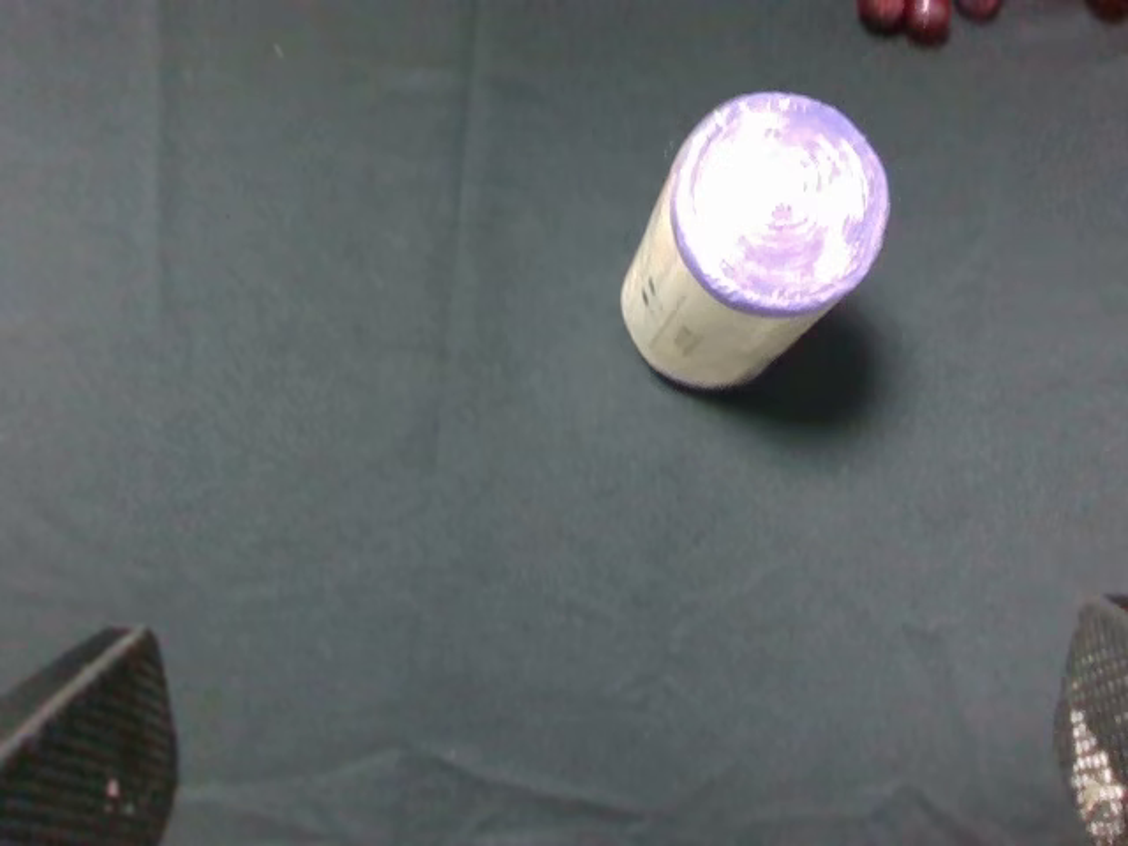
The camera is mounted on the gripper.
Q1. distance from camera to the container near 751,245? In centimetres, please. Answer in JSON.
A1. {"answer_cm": 29.9}

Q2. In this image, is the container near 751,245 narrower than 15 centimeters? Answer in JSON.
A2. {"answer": true}

